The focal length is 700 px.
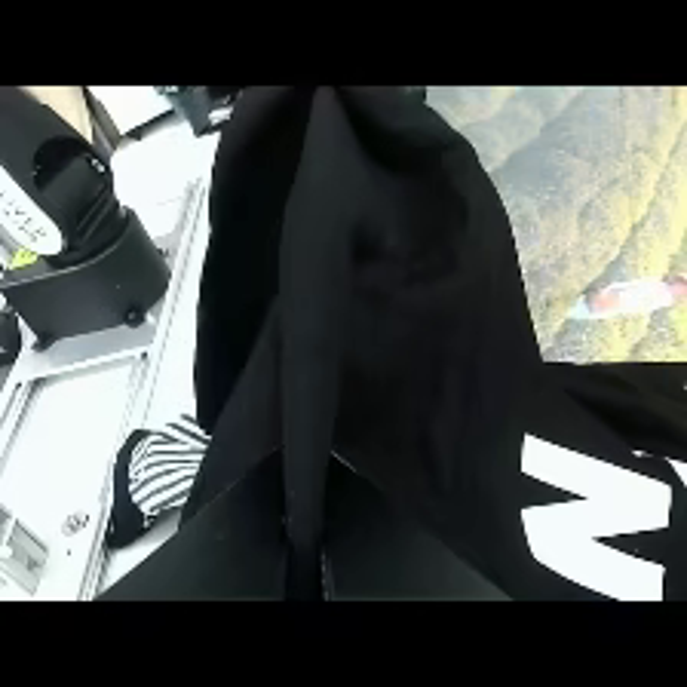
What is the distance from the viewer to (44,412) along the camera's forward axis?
63.6cm

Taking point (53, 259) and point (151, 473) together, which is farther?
point (53, 259)

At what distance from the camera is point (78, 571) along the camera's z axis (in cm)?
48.7

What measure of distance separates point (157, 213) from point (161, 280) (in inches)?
7.86

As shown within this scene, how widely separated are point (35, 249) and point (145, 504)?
288 mm

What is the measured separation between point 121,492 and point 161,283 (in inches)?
9.72

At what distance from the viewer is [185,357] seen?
62.5 cm

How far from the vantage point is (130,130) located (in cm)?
106.3

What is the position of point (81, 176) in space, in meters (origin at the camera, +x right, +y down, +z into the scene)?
(-0.187, -0.175, 0.607)

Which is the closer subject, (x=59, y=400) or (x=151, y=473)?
(x=151, y=473)

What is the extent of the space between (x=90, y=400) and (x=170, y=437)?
0.199m

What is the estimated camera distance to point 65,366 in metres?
0.653

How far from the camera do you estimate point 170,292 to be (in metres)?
0.689

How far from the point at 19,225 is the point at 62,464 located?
0.203 meters

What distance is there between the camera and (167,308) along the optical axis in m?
0.672

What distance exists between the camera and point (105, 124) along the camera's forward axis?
3.440 ft

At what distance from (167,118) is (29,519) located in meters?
0.735

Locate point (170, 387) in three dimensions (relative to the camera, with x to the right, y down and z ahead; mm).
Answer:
(-110, 7, 603)

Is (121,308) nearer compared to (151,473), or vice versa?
(151,473)

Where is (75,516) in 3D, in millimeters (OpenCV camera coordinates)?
(-167, 103, 527)

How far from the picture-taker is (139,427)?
571mm
